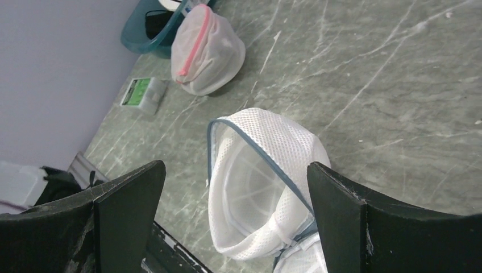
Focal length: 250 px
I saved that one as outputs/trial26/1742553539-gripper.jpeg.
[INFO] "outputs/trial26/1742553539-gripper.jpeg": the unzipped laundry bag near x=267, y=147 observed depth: 10 inches
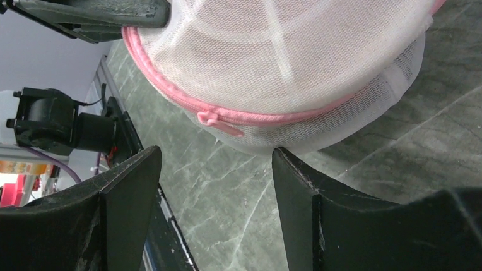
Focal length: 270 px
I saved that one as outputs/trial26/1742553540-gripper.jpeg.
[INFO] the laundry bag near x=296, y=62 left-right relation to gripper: right
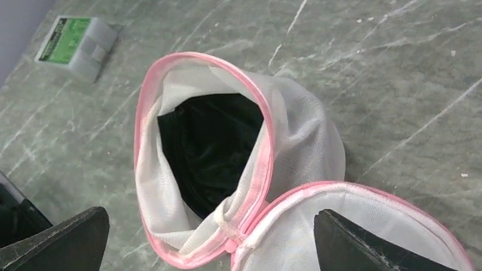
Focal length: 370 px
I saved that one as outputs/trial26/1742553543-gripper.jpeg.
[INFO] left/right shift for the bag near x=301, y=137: 2 inches to the right
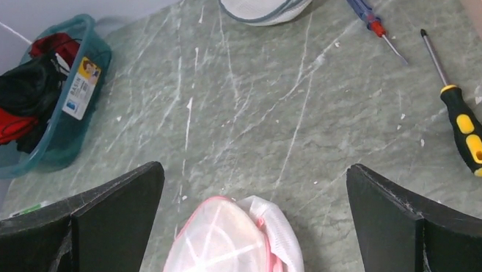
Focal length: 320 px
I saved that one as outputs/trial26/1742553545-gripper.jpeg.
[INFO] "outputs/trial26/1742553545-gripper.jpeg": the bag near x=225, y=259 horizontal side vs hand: left
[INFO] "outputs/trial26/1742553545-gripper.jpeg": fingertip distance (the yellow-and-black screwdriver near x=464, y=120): 11 inches
